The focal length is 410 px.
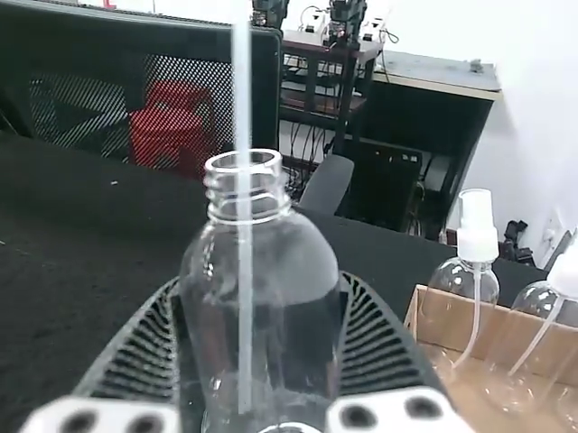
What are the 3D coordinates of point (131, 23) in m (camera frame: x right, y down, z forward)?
(-0.261, -0.308, 0.648)

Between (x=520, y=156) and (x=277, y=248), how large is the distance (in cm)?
162.9

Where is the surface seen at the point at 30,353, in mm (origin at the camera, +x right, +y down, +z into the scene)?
(-235, 121, 361)

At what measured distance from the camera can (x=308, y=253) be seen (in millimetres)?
110

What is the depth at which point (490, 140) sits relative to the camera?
1.622m

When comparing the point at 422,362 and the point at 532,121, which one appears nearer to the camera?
the point at 422,362

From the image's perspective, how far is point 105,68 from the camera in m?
0.707

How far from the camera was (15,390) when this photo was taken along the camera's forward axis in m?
0.330

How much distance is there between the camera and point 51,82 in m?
0.746

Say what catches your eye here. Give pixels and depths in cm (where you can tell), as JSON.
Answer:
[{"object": "open bottle", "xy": [270, 261], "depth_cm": 10.5}, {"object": "dip tube", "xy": [240, 107]}]

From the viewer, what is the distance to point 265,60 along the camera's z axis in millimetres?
661

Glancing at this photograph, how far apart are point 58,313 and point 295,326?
0.380 metres

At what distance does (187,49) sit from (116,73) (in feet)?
0.482

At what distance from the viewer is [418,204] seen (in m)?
1.778

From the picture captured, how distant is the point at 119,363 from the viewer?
0.293 feet

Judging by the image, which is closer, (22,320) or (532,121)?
(22,320)

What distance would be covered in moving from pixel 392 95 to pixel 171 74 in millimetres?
1140

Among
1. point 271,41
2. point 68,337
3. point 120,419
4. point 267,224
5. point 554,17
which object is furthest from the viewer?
point 554,17
